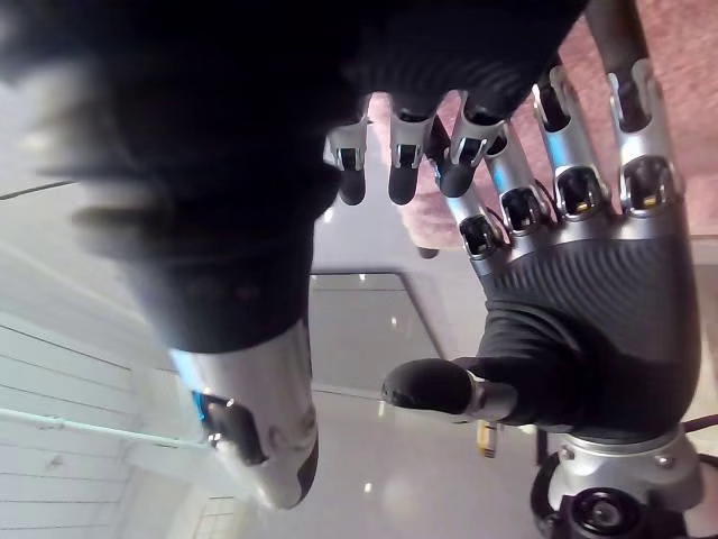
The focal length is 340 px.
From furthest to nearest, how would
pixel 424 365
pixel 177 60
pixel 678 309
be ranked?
1. pixel 678 309
2. pixel 424 365
3. pixel 177 60

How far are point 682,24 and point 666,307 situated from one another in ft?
0.478

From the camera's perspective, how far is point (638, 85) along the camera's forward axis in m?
0.116

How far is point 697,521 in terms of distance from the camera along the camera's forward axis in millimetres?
149

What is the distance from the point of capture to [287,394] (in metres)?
0.073

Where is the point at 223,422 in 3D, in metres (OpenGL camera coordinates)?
(-0.025, -0.029, -0.069)

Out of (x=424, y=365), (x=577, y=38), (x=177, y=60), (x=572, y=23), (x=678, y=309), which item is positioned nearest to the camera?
(x=177, y=60)

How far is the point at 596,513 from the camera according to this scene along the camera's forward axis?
0.486 ft

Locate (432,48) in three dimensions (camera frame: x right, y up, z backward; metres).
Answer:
(0.016, 0.044, -0.064)

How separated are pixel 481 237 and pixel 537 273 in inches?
1.19

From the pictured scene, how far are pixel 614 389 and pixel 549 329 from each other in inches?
1.36

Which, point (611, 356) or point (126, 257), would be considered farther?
point (611, 356)

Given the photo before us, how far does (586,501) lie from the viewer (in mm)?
153

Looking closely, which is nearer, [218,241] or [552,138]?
[218,241]

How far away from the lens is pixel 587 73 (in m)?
0.191

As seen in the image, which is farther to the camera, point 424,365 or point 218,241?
point 424,365

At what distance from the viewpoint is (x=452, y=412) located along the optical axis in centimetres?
10.3

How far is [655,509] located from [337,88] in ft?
0.675

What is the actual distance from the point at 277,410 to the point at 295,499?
0.106 feet

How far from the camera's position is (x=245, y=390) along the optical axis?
0.067 metres

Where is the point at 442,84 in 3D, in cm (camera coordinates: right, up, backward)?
(2.1, 4.3, -7.5)

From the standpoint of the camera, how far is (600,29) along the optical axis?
115 mm

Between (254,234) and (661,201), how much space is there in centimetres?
14.7
